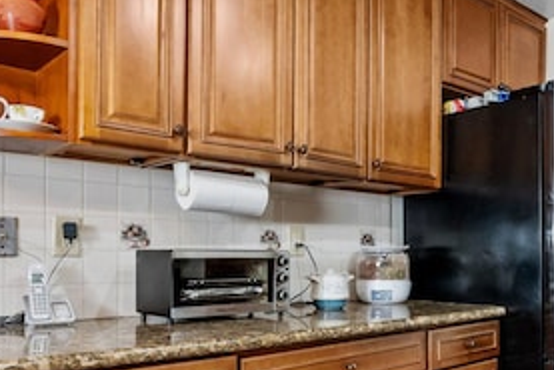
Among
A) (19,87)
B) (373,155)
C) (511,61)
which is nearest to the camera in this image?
(19,87)

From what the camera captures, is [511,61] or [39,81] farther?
[511,61]

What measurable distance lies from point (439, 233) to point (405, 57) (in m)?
0.77

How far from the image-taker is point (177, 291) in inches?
71.4

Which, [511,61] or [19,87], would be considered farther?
[511,61]

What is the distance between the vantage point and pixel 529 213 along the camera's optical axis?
218 cm

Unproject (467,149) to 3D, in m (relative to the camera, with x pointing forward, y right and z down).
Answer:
(2.51, 0.82, -0.15)

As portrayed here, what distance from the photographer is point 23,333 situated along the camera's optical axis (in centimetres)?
167

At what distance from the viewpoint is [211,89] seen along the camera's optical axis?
6.45 ft

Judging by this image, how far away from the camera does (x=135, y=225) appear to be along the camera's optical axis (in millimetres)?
2137

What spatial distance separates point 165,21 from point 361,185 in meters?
1.02

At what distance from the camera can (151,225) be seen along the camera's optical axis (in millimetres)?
2167

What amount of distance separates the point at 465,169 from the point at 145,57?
4.51ft

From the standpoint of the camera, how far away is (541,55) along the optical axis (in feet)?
10.6

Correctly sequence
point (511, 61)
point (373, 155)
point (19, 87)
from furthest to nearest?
point (511, 61) > point (373, 155) > point (19, 87)

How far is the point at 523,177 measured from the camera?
223 centimetres

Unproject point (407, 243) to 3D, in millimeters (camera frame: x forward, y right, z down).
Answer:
(2807, 633, 280)

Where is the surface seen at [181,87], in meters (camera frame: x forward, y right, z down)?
(1.91, -0.27, -0.28)

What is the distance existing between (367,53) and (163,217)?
993 mm

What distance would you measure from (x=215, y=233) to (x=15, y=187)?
0.67m

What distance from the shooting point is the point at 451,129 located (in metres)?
2.59

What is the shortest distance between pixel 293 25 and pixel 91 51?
71 centimetres

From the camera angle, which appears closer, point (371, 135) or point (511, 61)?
point (371, 135)
